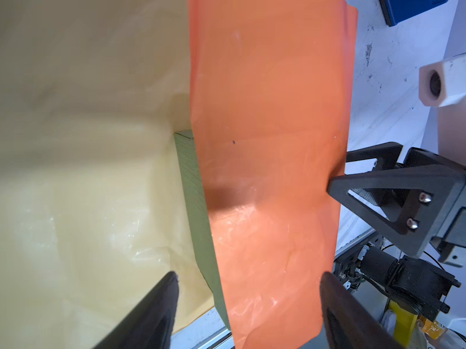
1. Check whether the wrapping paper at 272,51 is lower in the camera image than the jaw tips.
No.
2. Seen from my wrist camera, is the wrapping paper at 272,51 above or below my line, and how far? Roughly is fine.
For the arm to point straight at the wrapping paper at 272,51, its up/down shift in the gripper's own frame is 95 millimetres up.
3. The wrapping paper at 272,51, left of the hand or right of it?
To line up with the wrapping paper at 272,51, the gripper must shift right.
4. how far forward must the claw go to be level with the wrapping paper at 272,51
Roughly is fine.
Counting only the direction the gripper points, the wrapping paper at 272,51 is ahead of the jaw tips by 55 millimetres.
